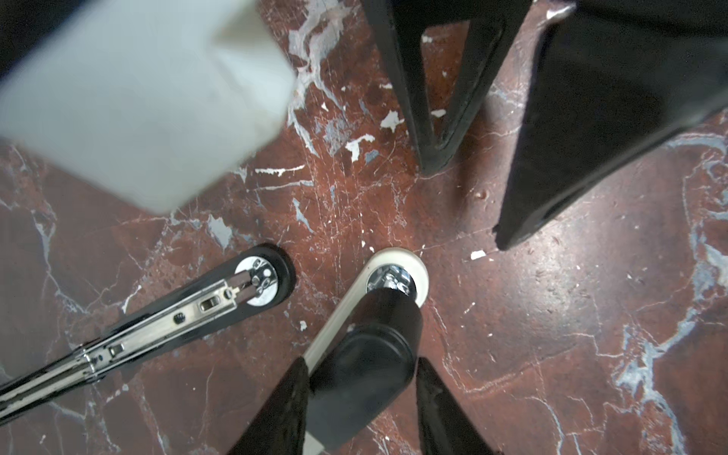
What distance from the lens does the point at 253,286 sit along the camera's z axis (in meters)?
0.142

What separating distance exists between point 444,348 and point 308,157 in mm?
132

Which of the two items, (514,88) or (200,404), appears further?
(200,404)

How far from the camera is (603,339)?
135 millimetres

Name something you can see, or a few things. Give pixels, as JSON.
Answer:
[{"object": "blurry white block", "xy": [137, 99]}]

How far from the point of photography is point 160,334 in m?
0.150

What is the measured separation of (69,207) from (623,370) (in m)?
0.364

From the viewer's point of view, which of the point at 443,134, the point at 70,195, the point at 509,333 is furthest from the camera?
the point at 70,195

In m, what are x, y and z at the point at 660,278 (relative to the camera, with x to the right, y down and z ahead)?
(0.148, 0.024, 0.127)

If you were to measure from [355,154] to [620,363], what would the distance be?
17.6 cm

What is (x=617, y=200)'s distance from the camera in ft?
0.413

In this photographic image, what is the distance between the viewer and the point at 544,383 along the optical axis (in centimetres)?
14.3

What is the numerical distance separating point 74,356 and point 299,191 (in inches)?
7.06

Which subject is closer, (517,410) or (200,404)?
(517,410)

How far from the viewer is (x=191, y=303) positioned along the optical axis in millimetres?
141

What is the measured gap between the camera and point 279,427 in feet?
0.209

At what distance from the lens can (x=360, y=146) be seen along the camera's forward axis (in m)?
0.144

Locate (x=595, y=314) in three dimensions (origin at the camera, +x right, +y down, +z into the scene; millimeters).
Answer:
(122, 43, 134)
